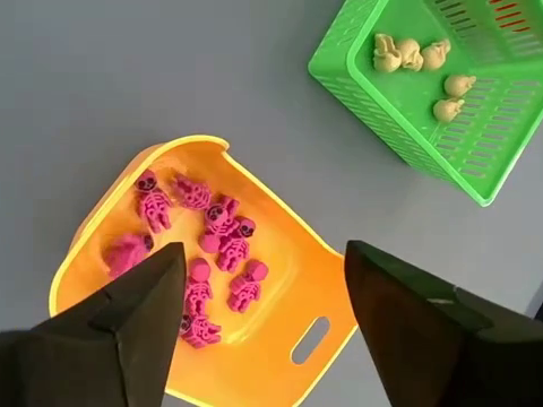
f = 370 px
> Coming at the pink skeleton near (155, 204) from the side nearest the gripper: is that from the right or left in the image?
Right.
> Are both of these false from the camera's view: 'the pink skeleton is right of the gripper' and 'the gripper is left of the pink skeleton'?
Yes.
